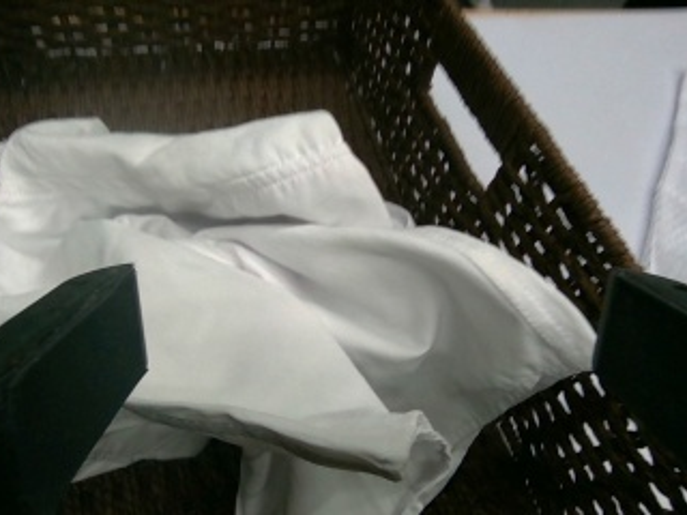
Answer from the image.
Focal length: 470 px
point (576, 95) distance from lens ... 42.0 cm.
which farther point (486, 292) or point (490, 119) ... Point (490, 119).
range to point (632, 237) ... 33.6 cm.
